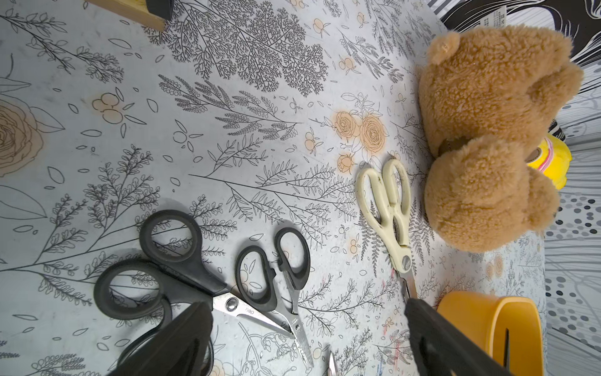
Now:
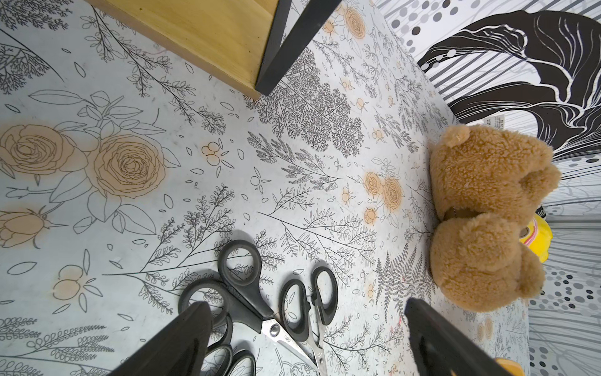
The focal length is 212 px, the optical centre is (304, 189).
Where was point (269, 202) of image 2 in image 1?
[205, 161]
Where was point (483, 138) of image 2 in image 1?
[477, 43]
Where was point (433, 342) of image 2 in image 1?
on the gripper
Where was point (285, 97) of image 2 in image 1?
[207, 24]
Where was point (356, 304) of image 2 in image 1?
[337, 262]
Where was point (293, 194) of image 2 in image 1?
[237, 148]
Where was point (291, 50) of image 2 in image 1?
out of view
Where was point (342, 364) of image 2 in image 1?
[326, 326]
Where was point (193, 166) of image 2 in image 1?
[84, 127]
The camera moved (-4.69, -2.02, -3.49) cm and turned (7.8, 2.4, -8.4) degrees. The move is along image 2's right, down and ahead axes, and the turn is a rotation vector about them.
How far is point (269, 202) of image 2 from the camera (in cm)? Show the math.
Match in image 1: (205, 161)
Lens distortion: small
With the camera's turn undone = (205, 161) rotated by (-7.8, -2.4, 8.4) degrees = (199, 175)
Disparity in x = 199 - 269 = -70 px
Pixels from centre = 199 - 304 = -105 px
Depth = (focal length × move right - pixels from centre × move ahead) / disparity = (212 × (-4.69) - (-105) × (-3.49)) / (-70) = (-994.28 - 366.45) / (-70) = -1360.73 / (-70) = 19.4 cm
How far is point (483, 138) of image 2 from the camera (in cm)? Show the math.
Match in image 1: (477, 43)
Lens distortion: small, but non-square pixels can throw off triangulation
Depth by eye ≈ 27.5 cm
